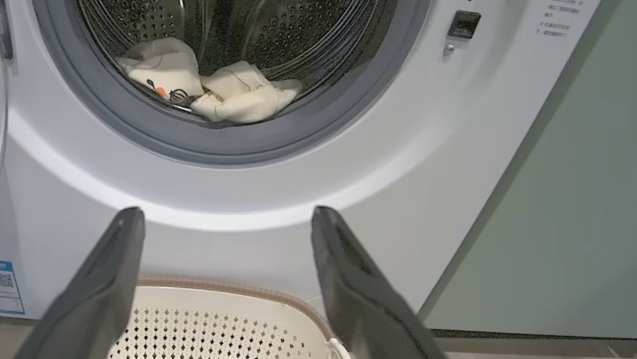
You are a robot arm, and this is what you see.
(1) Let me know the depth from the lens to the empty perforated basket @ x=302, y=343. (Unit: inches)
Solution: 20.7in
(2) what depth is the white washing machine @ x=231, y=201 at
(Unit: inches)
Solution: 18.0in
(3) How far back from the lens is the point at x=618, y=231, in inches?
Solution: 22.2in
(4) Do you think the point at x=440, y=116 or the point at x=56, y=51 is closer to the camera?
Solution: The point at x=56, y=51
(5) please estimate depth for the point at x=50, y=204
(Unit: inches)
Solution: 15.6in
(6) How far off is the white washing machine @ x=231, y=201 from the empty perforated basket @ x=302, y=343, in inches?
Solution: 7.7in
